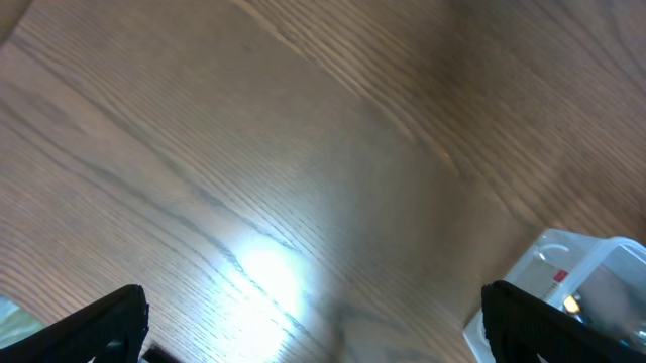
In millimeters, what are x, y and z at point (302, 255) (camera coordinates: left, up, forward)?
(27, -87, 387)

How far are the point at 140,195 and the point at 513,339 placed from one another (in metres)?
0.408

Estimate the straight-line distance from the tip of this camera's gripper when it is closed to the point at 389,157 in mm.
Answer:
298

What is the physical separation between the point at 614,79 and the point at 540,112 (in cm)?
8.8

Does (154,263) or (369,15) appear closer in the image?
(369,15)

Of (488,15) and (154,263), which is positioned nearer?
(488,15)

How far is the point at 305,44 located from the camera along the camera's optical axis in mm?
373

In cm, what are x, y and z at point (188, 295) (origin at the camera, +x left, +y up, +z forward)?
(16.6, -13.8, 39.4)

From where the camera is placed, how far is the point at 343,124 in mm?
376

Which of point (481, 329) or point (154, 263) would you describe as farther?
point (154, 263)

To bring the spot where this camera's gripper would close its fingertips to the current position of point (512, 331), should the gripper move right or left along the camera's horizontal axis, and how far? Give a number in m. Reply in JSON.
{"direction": "right", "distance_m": 0.049}

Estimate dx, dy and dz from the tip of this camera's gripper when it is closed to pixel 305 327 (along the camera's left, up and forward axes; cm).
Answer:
(2.3, -14.1, 29.6)

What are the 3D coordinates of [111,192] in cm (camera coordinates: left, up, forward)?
(25.6, -1.2, 39.0)

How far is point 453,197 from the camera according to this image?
37.7 cm

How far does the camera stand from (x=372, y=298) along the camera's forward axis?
387mm

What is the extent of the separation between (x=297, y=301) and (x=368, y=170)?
177mm

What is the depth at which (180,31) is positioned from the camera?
37.7cm

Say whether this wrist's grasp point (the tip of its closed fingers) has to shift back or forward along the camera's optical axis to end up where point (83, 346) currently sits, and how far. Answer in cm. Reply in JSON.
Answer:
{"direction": "back", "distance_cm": 2.7}

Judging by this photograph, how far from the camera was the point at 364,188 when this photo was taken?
0.380 m

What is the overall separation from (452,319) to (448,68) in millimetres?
292

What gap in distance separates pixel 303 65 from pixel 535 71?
262mm

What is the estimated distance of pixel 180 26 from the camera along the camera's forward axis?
376 millimetres

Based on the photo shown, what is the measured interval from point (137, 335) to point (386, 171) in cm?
31.8

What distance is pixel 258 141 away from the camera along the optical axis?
1.248 feet

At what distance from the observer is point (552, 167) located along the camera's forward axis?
37.1 centimetres
